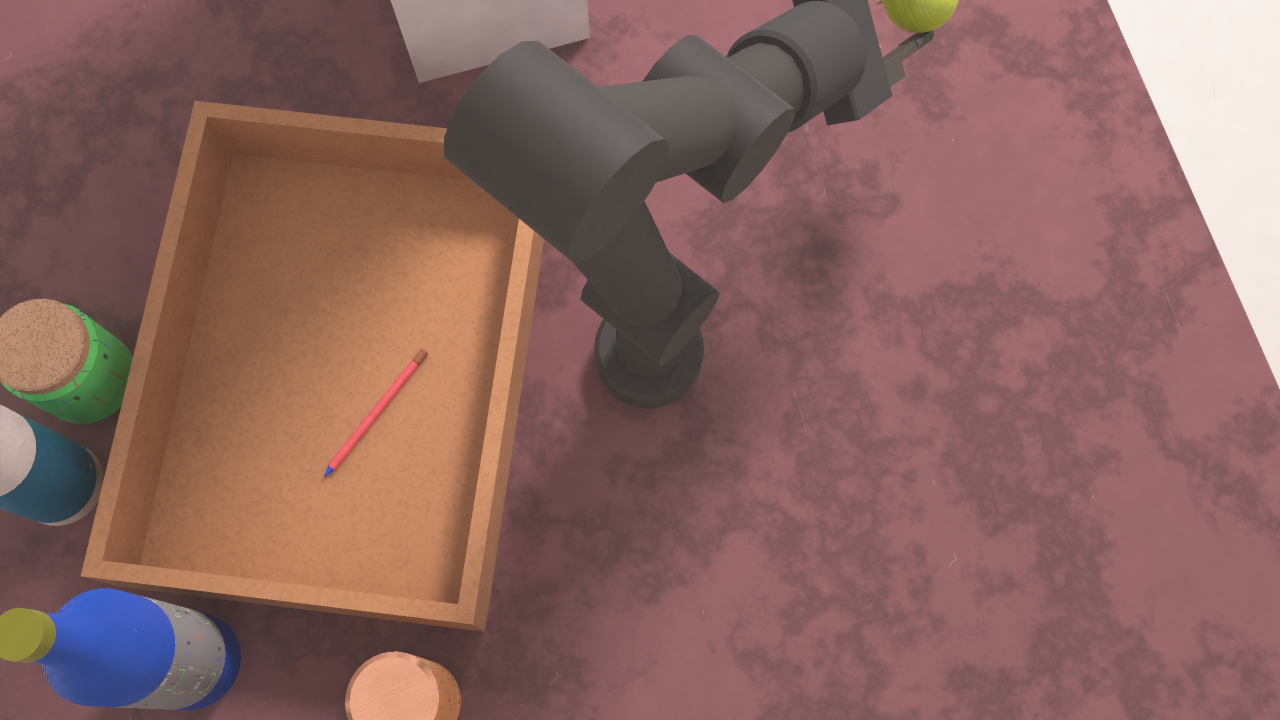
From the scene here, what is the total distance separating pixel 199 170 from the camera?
1.070m

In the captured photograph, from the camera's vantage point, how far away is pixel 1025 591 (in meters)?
1.037

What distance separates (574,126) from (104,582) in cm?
66.5

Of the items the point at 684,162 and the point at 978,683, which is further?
the point at 978,683

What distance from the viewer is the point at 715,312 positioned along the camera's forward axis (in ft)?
3.618

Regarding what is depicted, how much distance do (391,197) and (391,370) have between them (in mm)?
159

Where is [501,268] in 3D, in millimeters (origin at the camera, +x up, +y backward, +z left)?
(79, -1111, 120)

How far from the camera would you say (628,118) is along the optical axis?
56.1 centimetres

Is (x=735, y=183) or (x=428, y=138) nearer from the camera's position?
(x=735, y=183)

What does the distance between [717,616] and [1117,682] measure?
1.054 ft

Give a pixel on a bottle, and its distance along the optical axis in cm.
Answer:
(125,651), 82.0 cm

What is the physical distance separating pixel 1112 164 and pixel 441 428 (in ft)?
2.086

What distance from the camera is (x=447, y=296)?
1104mm

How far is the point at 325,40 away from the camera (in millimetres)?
1176

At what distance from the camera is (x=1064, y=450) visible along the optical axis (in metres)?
1.069

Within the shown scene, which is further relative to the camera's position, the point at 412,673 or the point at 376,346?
the point at 376,346

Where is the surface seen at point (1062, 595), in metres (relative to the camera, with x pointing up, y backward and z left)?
(-0.191, -1.036, -0.342)

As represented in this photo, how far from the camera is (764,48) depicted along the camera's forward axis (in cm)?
79.8
